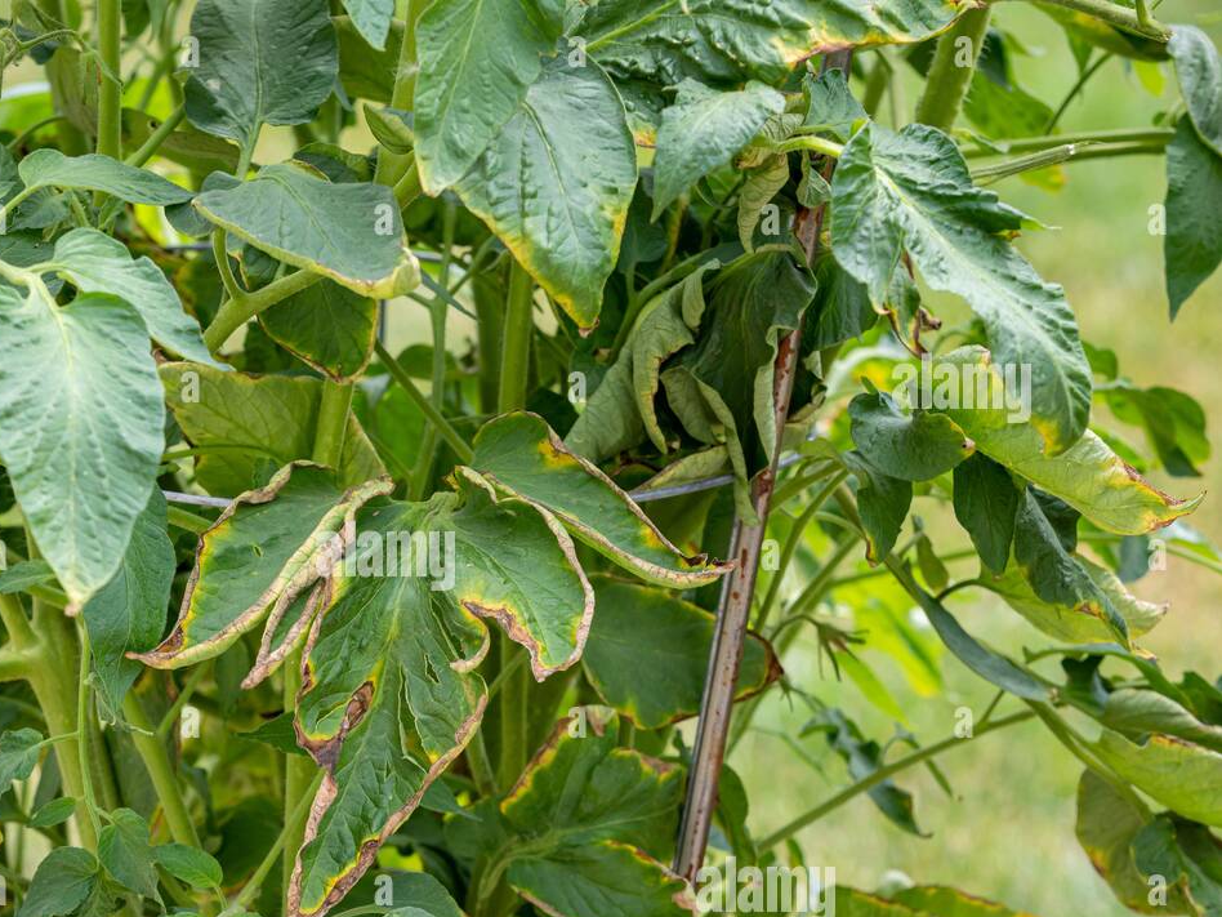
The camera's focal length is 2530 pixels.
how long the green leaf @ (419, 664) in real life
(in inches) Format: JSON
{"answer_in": 5.8}
